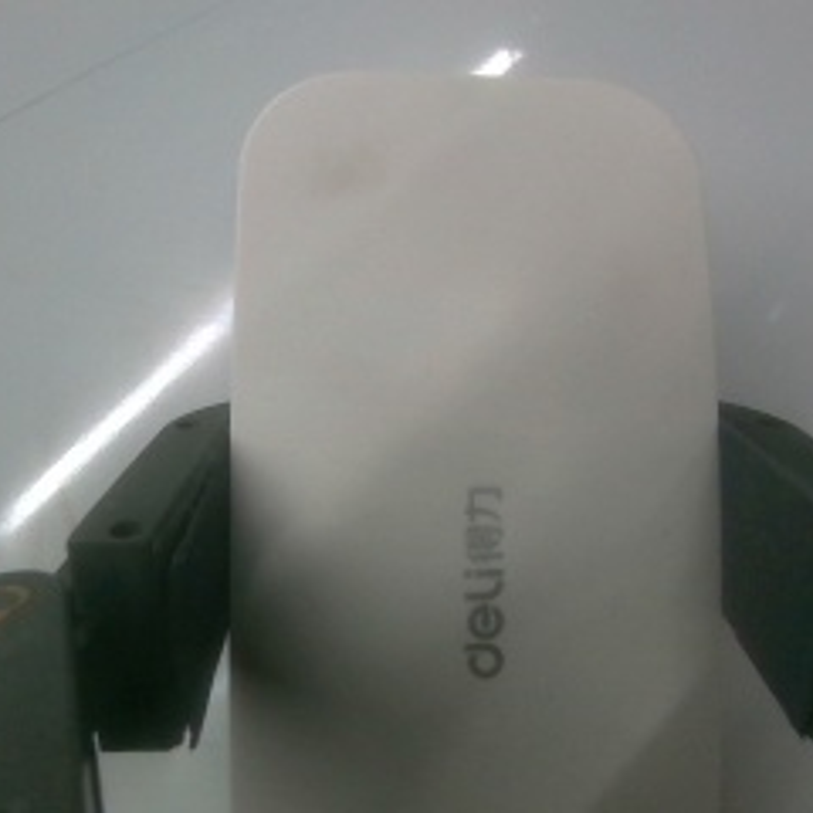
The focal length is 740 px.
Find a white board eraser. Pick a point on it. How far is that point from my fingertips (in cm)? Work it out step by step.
Where the fingertips would meet: pixel (462, 455), depth ≈ 11.4 cm
White board eraser: pixel (475, 448), depth ≈ 9.1 cm
Ahead = object depth − fingertip depth = 9.1 − 11.4 = -2.3 cm
Right of the fingertips ≈ 0.0 cm
Down from the fingertips ≈ -0.2 cm
Total distance = √(ahead² + right² + down²) = √((-2.3)² + 0.0² + (-0.2)²) = 2.3 cm
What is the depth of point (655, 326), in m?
0.095
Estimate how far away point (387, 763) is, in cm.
8.6
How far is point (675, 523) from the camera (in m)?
0.092
